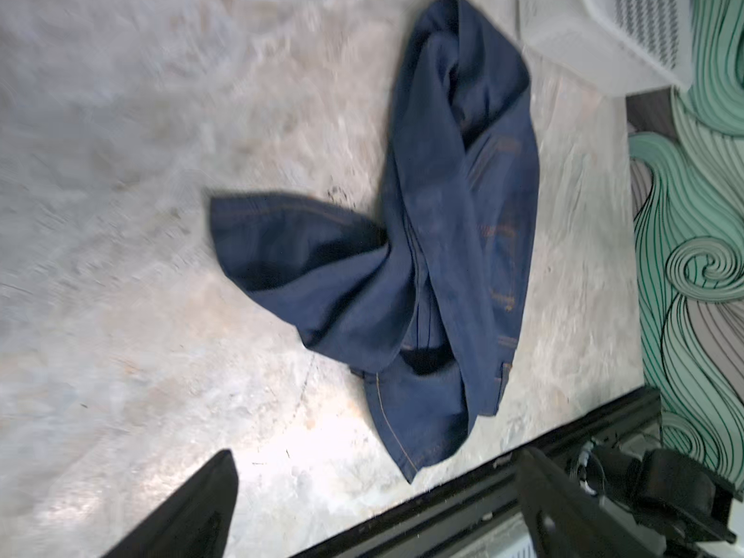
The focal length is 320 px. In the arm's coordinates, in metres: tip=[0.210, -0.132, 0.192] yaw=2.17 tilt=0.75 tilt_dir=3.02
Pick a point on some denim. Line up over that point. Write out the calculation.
Denim: pixel (401, 298)
Spot straight below the gripper: (253, 361)
Error right in the image ≈ 0.119 m
Error up in the image ≈ 0.046 m
Image right, in the arm's axes = (cos(yaw), sin(yaw)) = (cos(2.17), sin(2.17)) = (-0.564, 0.826)
Image up, in the arm's axes = (-sin(yaw), cos(yaw)) = (-0.826, -0.564)
Move = error right * image right + error up * image up = 0.119 * (-0.564, 0.826) + 0.046 * (-0.826, -0.564) = (-0.105, 0.072) m
Goal = tip + move = (0.210, -0.132) + (-0.105, 0.072) = (0.105, -0.060) m
Distance to move = sqrt((-0.105)^2 + 0.072^2) = 0.127 m
Lined up before moving (within 0.02 m)? 0.127 >= 0.02, so no
